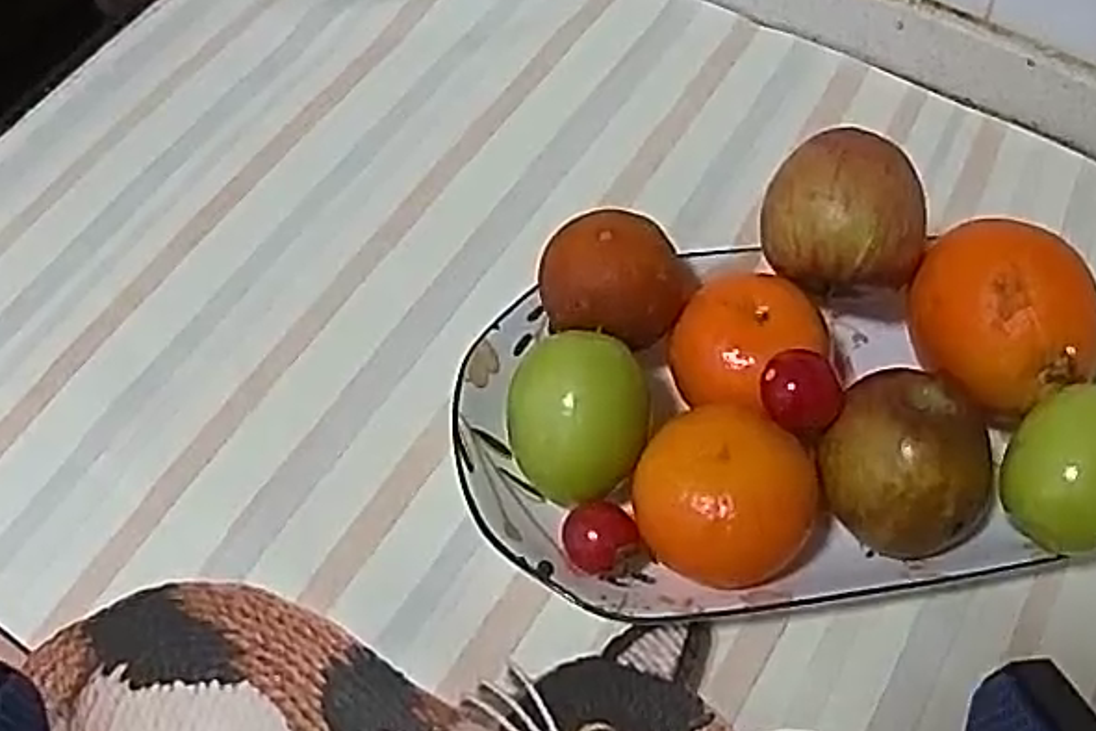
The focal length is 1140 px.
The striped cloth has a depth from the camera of 48.7cm.
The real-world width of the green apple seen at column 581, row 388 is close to 4.9cm.
